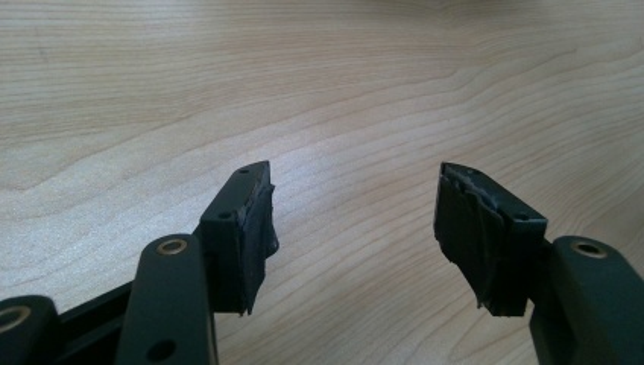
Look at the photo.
**Question:** How far is it from the surface at (290, 280) over to the surface at (173, 76)? Answer in a sentence.
**Answer:** The real-world distance between the surface at (290, 280) and the surface at (173, 76) is approximately 3.8 in.

**Question:** Judging by depth only, is the surface at (167, 225) nearer to the viewer than the surface at (388, 218)? True or false?
**Answer:** true

**Question:** Tell me how far into the scene the surface at (173, 76) sits, measured from the camera. Answer in a sentence.
**Answer:** In camera coordinates, the surface at (173, 76) has a depth of 5.3 in.

